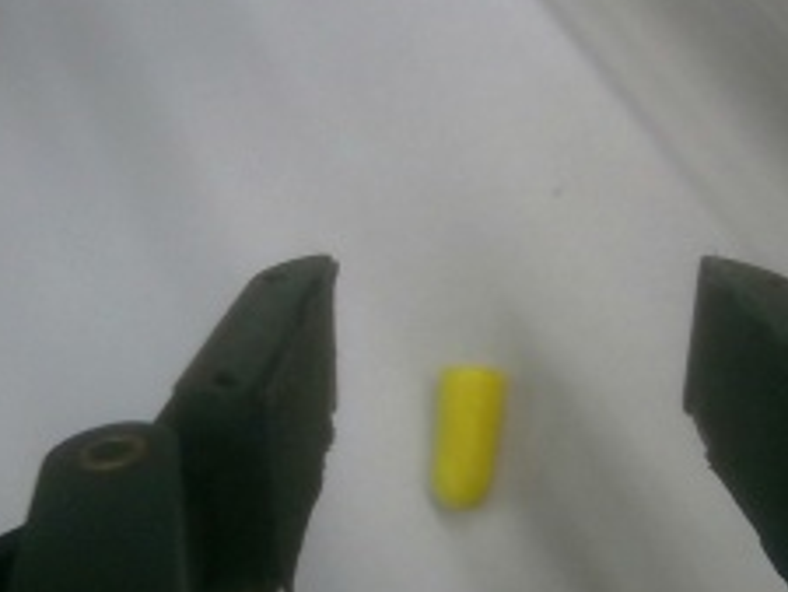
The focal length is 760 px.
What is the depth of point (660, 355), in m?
0.149
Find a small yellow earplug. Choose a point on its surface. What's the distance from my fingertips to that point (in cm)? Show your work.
Where the fingertips would meet: at (503, 303), depth ≈ 11.2 cm
Small yellow earplug: at (467, 432), depth ≈ 13.3 cm
Forward = object depth - fingertip depth = 13.3 - 11.2 = 2.1 cm
Right of the fingertips ≈ -0.5 cm
Down from the fingertips ≈ 2.4 cm
Distance = sqrt(forward^2 + right^2 + down^2) = sqrt(2.1^2 + (-0.5)^2 + 2.4^2) = 3.2 cm
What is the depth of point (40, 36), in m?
0.182
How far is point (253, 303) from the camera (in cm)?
8.7
